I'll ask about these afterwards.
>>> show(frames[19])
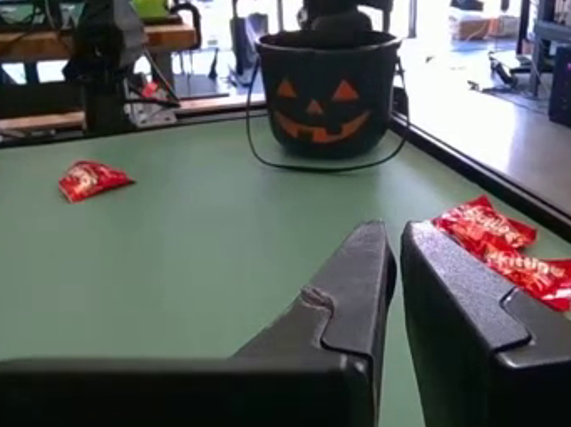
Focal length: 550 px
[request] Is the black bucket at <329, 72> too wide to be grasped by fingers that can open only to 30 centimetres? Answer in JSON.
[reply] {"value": false}
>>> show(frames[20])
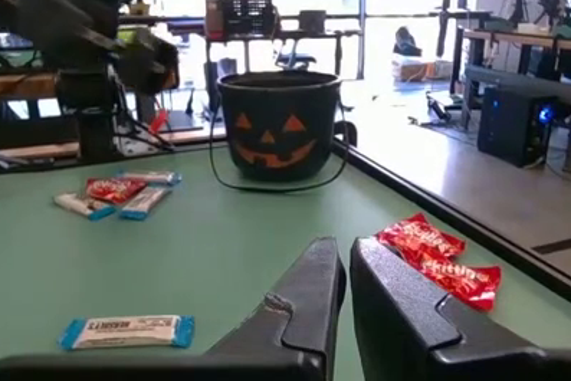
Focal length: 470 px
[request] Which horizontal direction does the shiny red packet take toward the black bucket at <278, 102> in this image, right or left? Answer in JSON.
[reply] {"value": "left"}
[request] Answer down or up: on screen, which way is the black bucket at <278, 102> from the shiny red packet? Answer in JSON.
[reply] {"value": "up"}
